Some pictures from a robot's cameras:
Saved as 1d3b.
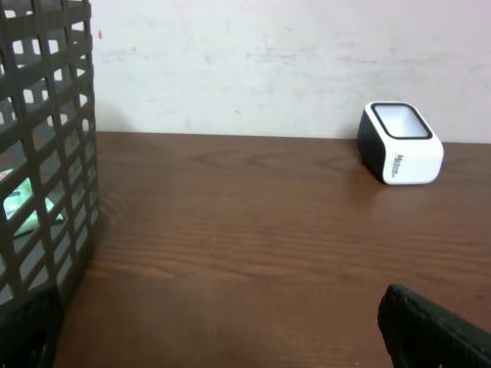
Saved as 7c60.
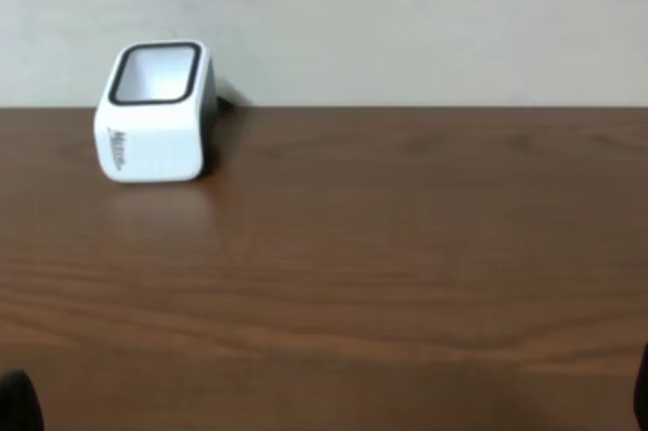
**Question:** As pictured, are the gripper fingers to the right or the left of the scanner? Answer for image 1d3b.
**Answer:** left

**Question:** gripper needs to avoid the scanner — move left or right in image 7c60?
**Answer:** right

